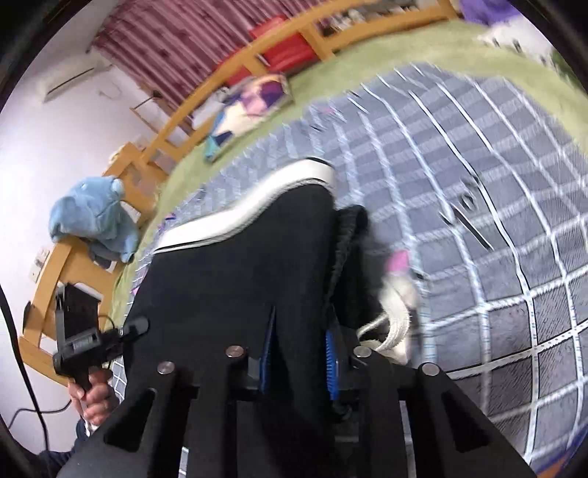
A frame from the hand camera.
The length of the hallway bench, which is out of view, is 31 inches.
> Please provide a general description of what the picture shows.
A fisheye view shows a dark fabric item with a white band held above a wooden-framed bed that has a grey checked cover, with a gripper at the lower edge and a person holding a device at the left.
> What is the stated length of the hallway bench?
31 inches
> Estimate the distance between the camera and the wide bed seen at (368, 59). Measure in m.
0.498 m
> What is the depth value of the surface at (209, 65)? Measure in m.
1.661 m
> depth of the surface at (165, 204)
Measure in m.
0.861 m
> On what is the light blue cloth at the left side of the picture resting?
The wooden bed frame
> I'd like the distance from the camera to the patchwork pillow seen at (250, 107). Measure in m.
0.615 m
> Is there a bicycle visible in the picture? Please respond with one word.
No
